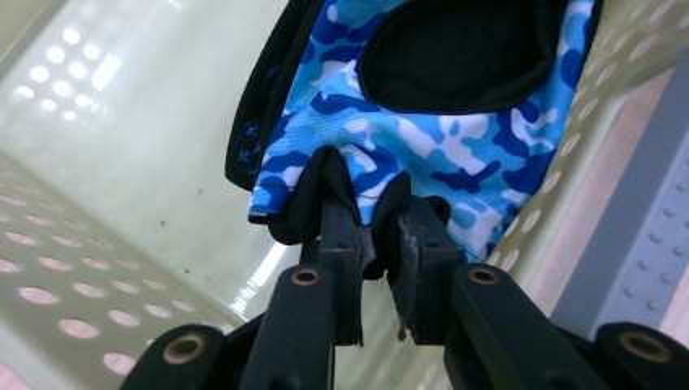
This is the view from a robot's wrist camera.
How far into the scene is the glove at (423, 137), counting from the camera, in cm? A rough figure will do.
8 centimetres

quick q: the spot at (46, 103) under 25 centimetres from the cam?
yes

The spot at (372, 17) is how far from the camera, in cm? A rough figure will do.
8 centimetres

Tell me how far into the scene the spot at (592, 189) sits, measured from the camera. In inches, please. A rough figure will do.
6 inches

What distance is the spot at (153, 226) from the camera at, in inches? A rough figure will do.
6 inches

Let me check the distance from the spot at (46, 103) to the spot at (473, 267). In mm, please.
225 millimetres

